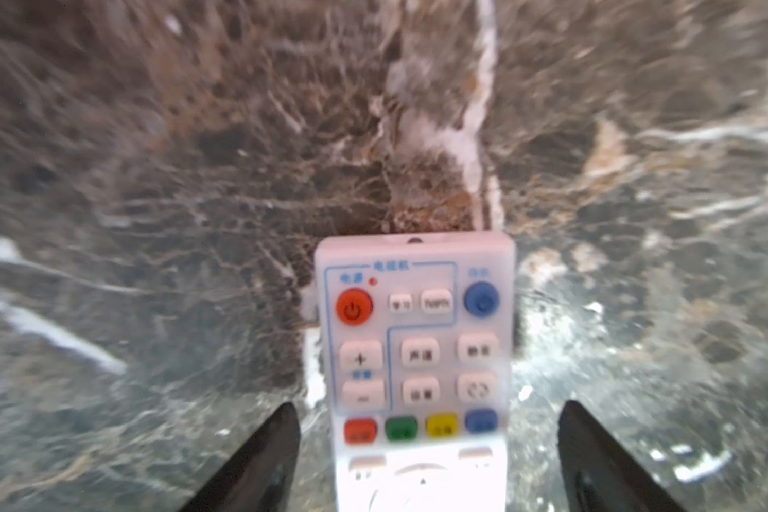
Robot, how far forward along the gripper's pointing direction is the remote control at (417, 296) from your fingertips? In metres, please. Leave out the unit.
0.007
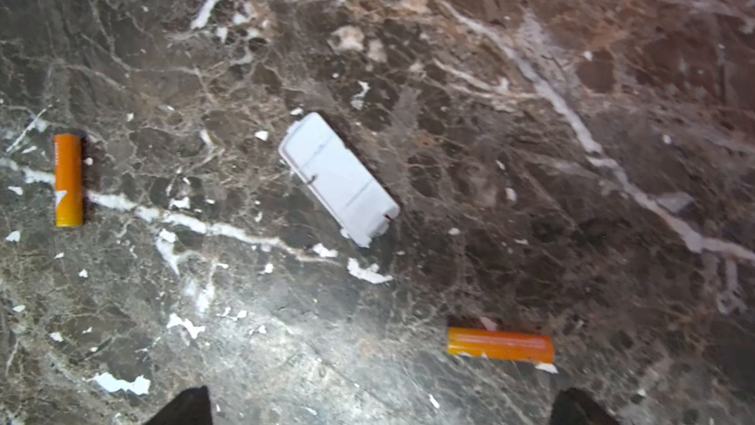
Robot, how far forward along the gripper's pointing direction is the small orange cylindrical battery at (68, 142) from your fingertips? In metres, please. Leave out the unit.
0.116
